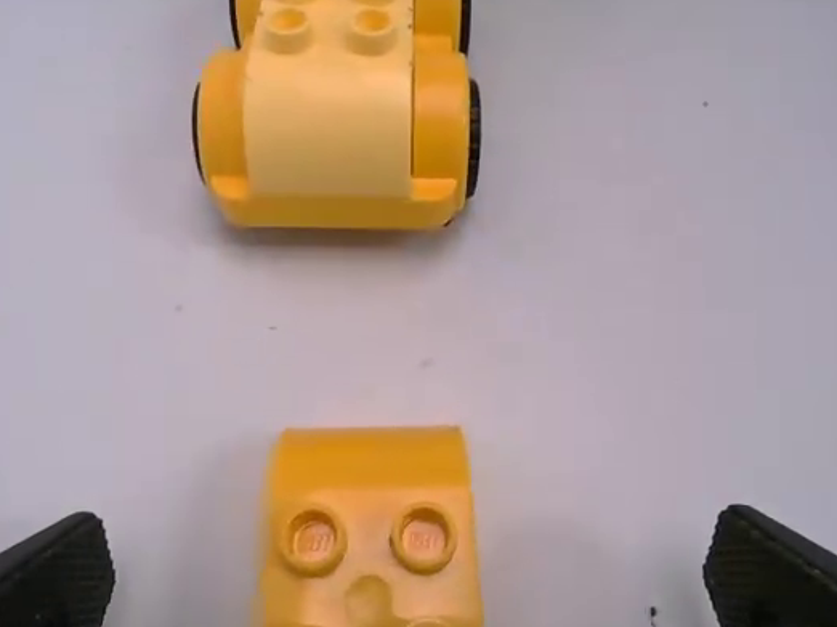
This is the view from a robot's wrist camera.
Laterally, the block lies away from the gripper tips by 0.006 m left.
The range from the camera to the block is 0.087 m.
